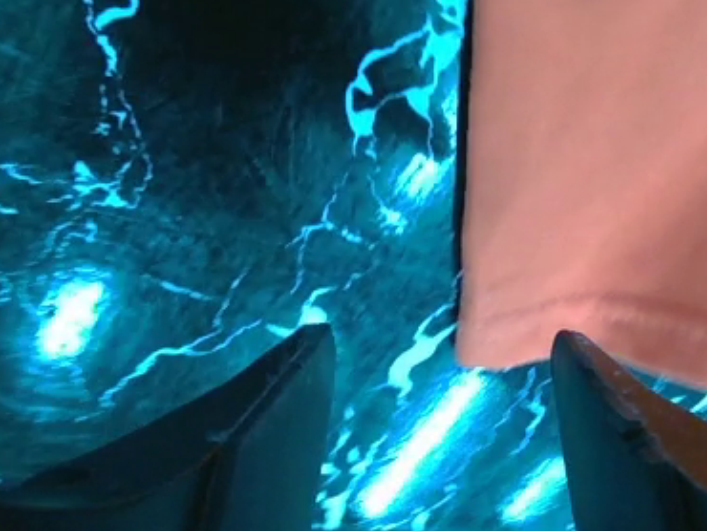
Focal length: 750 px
Which is further into the scene, the spot at pixel (516,482) or the spot at pixel (350,84)? -> spot at pixel (516,482)
Which is further into the scene, the spot at pixel (669,157) or the spot at pixel (52,130)? -> spot at pixel (669,157)
Estimate the camera's range to the spot at pixel (98,71). Measure in cm. -> 13.1
What's the camera's distance to the spot at pixel (253,65) in cm? -> 13.6
What's the range from the camera to the spot at pixel (100,31) in cm? -> 12.6
Please give distance of the spot at pixel (253,65) from the spot at pixel (52,130). Measure in cm. -> 3.6
What is the distance between the spot at pixel (100,31) and the spot at pixel (669,157), measured point to point in cm? -> 12.1
